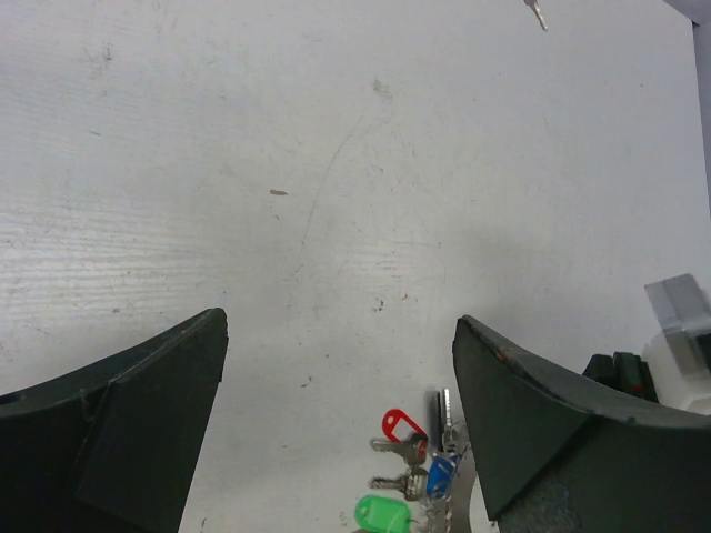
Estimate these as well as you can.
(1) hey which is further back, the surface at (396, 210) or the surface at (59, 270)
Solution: The surface at (396, 210)
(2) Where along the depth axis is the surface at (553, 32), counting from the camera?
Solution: 48.6cm
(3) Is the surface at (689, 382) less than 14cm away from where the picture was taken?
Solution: No
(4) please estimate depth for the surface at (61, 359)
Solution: 22.7cm
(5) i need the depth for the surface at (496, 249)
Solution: 40.6cm
